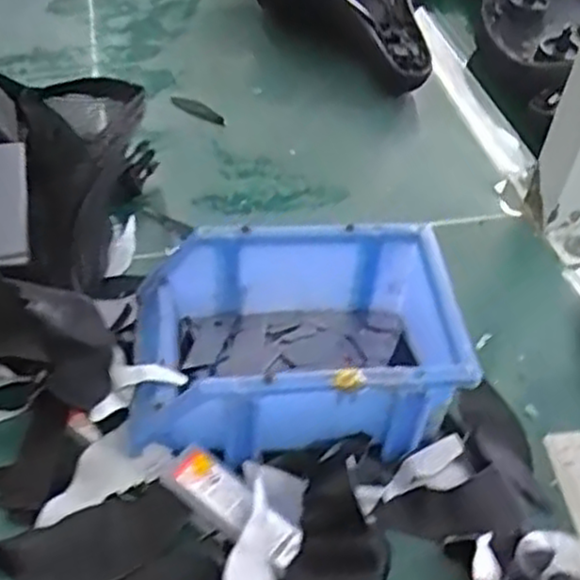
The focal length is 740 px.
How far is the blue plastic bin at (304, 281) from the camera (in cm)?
42.3
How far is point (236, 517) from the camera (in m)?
0.368
